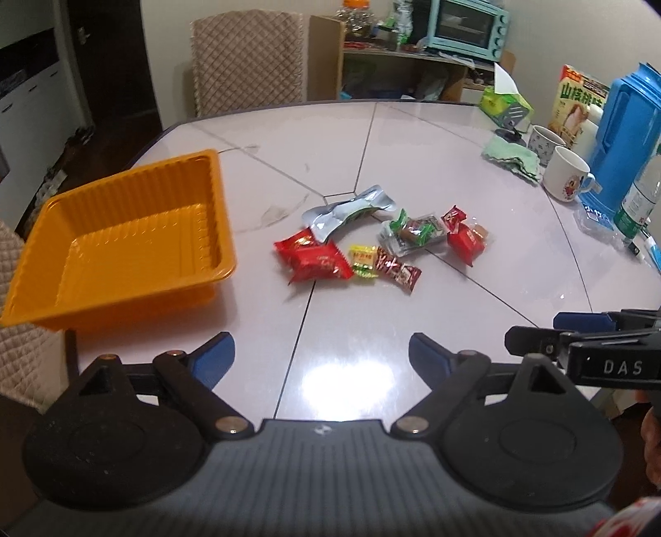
Please report the distance between the lens and the silver pouch seen at [347, 209]. Use millimetres. Digits only.
Answer:
361
From where this photo was taken, how far away is the green cloth seen at [514, 157], in millimetres? Digits only.
Answer:
482
Taking depth into account, what's the distance between the yellow-green candy seen at [362, 262] and the dark red candy seen at [399, 270], in millimetres? Digits only.
Answer:
39
